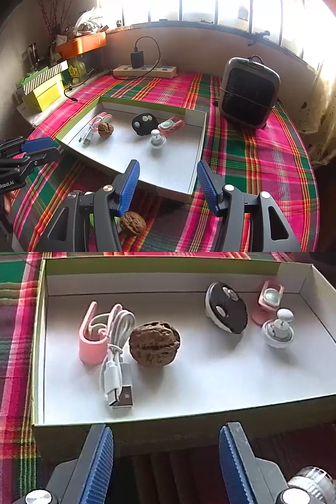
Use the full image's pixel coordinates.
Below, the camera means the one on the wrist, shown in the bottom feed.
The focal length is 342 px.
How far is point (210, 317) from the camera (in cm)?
27.3
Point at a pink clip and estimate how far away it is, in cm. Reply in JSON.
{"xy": [90, 337], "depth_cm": 22.4}
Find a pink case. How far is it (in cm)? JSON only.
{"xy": [270, 297], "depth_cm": 27.0}
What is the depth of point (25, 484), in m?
0.157
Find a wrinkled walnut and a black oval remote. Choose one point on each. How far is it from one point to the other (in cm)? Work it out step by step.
Wrinkled walnut: at (155, 344), depth ≈ 21.1 cm
Black oval remote: at (225, 307), depth ≈ 25.5 cm
Offset in the image plane ≈ 5.9 cm
Depth offset = 25.5 − 21.1 = 4.4 cm
Distance = √(offset in the image plane² + depth offset²) = √(5.9² + 4.4²) = 7.4 cm
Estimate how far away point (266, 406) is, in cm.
17.0
